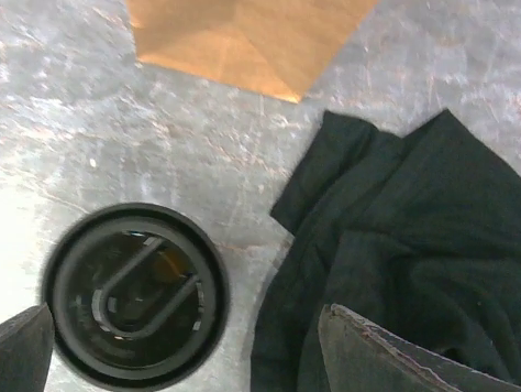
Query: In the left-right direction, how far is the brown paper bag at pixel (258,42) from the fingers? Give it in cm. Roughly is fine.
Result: 4 cm right
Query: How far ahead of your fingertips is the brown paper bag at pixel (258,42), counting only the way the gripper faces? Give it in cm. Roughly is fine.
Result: 19 cm
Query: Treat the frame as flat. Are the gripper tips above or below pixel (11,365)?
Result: above
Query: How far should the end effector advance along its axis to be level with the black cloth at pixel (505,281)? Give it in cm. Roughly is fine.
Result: 8 cm
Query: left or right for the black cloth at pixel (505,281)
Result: right
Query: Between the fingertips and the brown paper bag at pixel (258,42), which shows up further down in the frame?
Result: the fingertips
